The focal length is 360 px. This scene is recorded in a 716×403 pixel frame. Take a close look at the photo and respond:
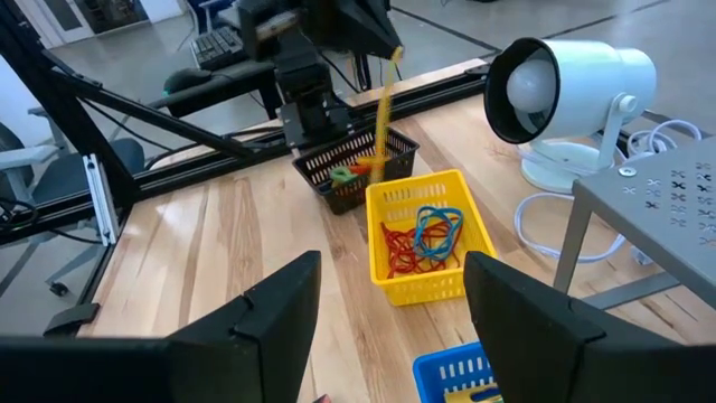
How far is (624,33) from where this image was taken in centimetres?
296.9

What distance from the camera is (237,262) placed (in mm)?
477

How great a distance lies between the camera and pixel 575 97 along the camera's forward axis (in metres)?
0.351

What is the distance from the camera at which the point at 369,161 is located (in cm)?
57.2

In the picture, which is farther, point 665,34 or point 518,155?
point 665,34

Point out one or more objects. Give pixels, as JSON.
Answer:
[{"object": "black tray", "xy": [326, 190]}]

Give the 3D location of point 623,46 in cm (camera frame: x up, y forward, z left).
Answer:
(120.7, 279.3, -206.3)

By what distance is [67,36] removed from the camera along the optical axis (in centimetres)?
480.2

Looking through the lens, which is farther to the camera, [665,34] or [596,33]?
[596,33]

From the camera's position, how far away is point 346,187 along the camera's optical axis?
0.486 meters

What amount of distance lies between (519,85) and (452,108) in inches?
11.29

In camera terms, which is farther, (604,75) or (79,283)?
(79,283)

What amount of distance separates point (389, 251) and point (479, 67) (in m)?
0.531

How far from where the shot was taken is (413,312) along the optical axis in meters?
0.362

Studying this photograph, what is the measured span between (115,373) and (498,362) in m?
0.078

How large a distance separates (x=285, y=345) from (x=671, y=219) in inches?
8.70

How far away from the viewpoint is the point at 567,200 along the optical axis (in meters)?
0.436

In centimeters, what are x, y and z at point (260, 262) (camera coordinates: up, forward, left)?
(-7.7, 46.8, 12.6)
